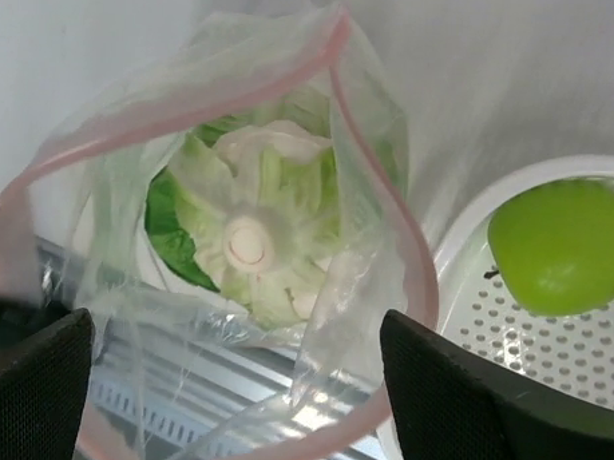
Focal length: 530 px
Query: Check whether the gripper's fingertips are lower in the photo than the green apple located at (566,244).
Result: yes
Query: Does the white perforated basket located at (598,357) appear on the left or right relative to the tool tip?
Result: right
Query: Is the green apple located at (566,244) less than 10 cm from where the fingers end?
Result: no
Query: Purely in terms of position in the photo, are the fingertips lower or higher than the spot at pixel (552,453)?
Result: higher
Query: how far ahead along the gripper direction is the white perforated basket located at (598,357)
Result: 101 mm
